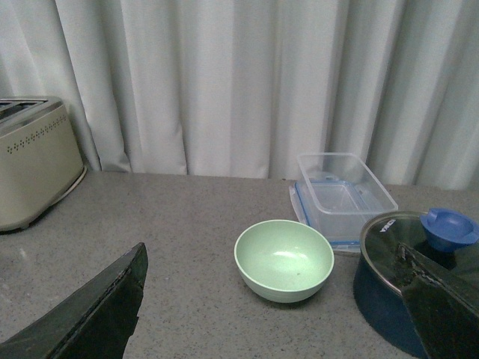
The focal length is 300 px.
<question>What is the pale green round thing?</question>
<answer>It is an empty bowl.</answer>
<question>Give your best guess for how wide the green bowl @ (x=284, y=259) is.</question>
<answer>0.131 metres</answer>
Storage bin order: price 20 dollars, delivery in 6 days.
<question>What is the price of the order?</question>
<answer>20 dollars</answer>
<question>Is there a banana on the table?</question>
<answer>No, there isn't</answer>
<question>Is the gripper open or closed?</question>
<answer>It's open</answer>
